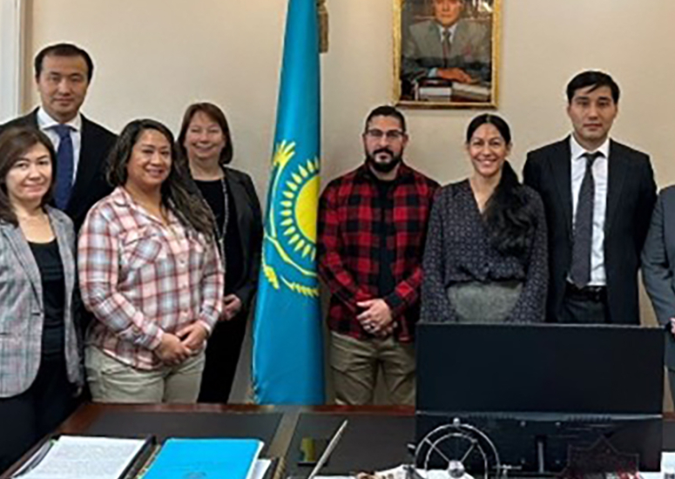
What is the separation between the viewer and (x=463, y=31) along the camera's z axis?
4255mm

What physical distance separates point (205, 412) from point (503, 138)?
142cm

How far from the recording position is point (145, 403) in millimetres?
2819

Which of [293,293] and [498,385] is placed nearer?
[498,385]

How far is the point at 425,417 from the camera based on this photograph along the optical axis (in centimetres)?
199

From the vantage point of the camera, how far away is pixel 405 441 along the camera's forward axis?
2.39m

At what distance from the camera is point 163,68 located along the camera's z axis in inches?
169

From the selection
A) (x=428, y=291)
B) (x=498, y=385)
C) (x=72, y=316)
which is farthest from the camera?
(x=428, y=291)

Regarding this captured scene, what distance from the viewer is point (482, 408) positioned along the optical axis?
1.99m

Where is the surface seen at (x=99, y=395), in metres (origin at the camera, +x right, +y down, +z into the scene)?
(-0.66, 0.43, 3.20)

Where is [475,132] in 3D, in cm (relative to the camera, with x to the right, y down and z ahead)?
(43, -33, 361)

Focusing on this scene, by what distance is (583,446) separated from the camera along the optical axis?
1930 millimetres

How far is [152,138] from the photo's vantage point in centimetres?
324

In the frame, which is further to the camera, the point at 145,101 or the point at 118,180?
the point at 145,101

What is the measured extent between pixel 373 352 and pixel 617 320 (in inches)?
31.7

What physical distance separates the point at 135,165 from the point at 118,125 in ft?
3.65

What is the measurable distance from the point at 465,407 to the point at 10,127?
163 cm

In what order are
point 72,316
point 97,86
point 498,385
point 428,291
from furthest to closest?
point 97,86 > point 428,291 > point 72,316 > point 498,385

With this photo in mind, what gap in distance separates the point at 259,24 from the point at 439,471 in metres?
2.62

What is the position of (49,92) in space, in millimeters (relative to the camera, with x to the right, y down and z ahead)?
(-906, -461, 3630)

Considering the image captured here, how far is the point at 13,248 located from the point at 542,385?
4.91ft

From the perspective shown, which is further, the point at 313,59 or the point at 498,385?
the point at 313,59

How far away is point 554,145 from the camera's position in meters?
3.80
